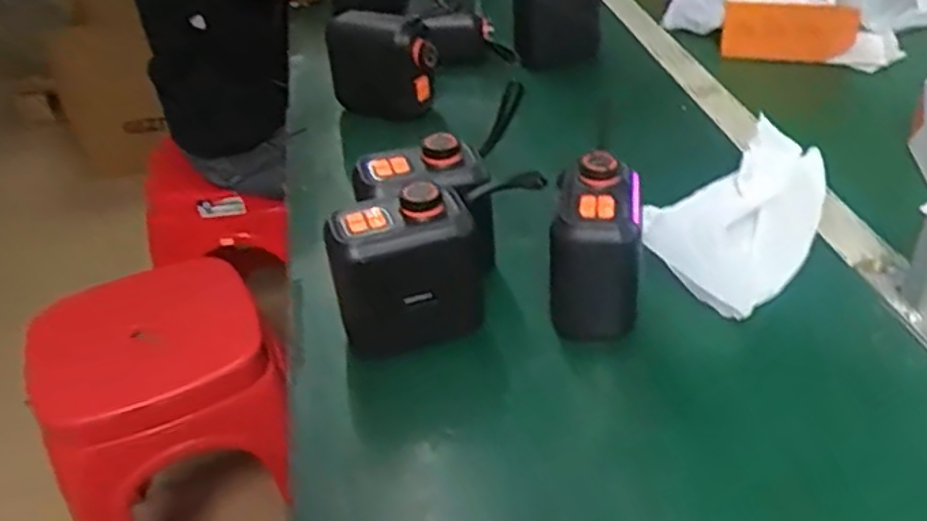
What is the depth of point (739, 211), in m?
0.559
